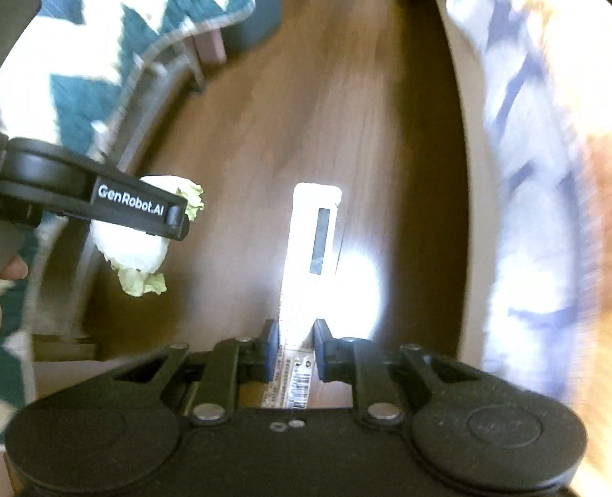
Point to a long white packet, then give the depth in mm. Answer: 309,256, 157 mm
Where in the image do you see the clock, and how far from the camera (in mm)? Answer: I can't find the clock in this picture.
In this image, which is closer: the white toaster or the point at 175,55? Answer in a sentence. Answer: I don't see any white toaster in this image.
